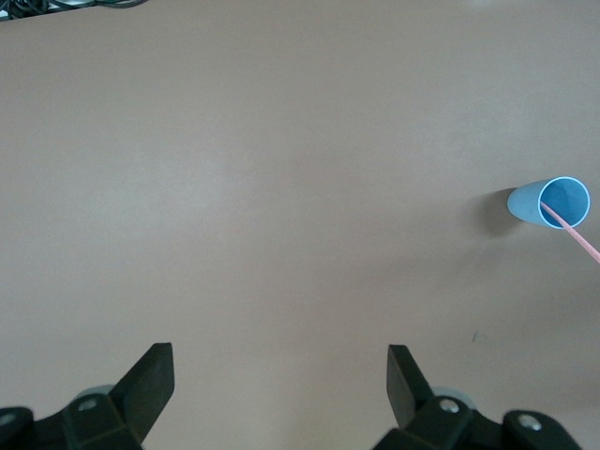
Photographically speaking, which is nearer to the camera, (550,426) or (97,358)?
(550,426)

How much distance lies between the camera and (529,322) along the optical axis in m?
0.657

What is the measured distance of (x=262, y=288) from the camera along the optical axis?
647 mm

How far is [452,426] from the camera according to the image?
0.097 metres

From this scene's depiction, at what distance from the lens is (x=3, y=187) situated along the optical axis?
2.063ft

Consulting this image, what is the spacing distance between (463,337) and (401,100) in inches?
17.18

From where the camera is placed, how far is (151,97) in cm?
62.0

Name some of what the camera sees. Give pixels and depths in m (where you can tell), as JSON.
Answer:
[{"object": "chopstick", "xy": [578, 232]}, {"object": "cup", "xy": [548, 202], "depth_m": 0.603}]

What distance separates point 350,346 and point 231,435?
0.277 m

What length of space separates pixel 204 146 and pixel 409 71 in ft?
1.229

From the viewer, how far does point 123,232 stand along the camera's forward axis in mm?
637

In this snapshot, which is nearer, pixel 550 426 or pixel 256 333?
pixel 550 426

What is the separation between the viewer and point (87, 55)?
61.4cm

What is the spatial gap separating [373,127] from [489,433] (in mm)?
580

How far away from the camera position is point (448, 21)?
61.5 cm

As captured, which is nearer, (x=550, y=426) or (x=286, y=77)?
(x=550, y=426)

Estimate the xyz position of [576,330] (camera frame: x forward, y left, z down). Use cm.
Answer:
(65.8, -49.9, 18.5)

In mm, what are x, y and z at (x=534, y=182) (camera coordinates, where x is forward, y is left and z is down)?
(596, -384, -77)
